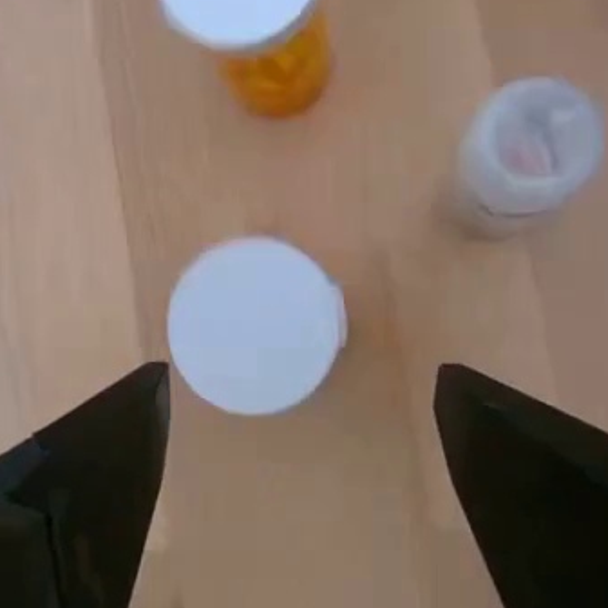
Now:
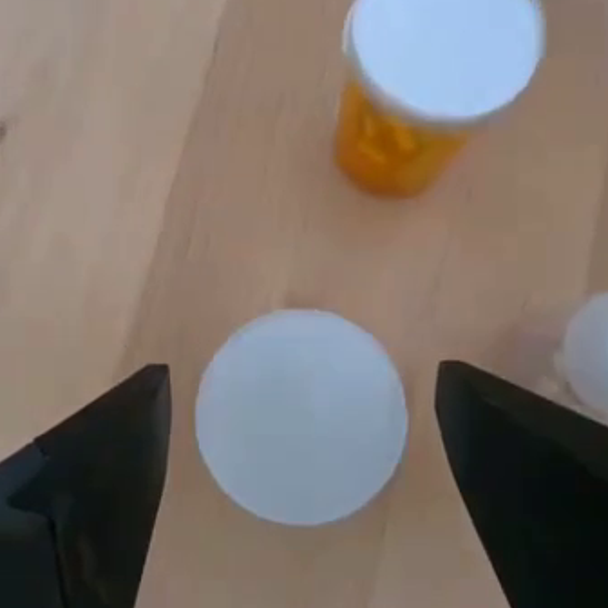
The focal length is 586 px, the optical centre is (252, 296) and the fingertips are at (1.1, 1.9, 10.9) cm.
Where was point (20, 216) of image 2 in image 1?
[19, 268]
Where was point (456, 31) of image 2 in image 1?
out of view
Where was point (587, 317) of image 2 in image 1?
[465, 136]
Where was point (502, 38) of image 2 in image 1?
out of view
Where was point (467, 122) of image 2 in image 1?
[307, 16]
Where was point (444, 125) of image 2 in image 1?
[298, 29]
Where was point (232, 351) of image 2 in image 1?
[185, 298]
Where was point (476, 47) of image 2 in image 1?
out of view
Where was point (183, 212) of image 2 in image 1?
[139, 202]
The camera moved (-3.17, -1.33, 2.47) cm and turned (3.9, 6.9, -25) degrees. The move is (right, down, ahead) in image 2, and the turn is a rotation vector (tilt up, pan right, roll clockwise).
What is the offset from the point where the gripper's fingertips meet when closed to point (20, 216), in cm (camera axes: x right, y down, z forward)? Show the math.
Same point in image 1: (19, 268)
Lens distortion: small
With the camera's turn undone = (19, 268) rotated by (-3.9, -6.9, 25) degrees = (-36, 190)
Shift in x = -36 - 20 = -56 px
Pixels from centre = -36 - 252 = -288 px
Depth = (focal length * move right - pixels from centre * move ahead) / shift = (586 * (-3.17) - (-288) * 2.47) / (-56) = (-1857.62 - (-711.36)) / (-56) = -1146.26 / (-56) = 20.5 cm
Right of the camera = (x - centre x) * depth / focal length = (20 - 252) * 20.5 / 586 = -8.1 cm
Down from the camera = (y - centre y) * depth / focal length = (216 - 296) * 20.5 / 586 = -2.8 cm
From the fingertips = (right, down, depth) - fingertips = (-8.1, -2.8, 20.5) - (1.1, 1.9, 10.9) = (-9.2, -4.7, 9.6) cm
Would closing now pinch that exact spot? no
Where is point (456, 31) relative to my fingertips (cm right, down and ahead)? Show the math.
Same point in image 1: out of view, so can't triangulate
Estimated depth ≈ 13.6 cm
Right of the camera = (x - centre x) * depth / focal length = (456 - 252) * 13.6 / 586 = 4.7 cm
Down from the camera = (y - centre y) * depth / focal length = (31 - 296) * 13.6 / 586 = -6.2 cm
From the fingertips = (right, down, depth) - fingertips = (4.7, -6.2, 13.6) - (1.1, 1.9, 10.9) = (3.6, -8.1, 2.7) cm
Would closing now pinch that exact spot? no
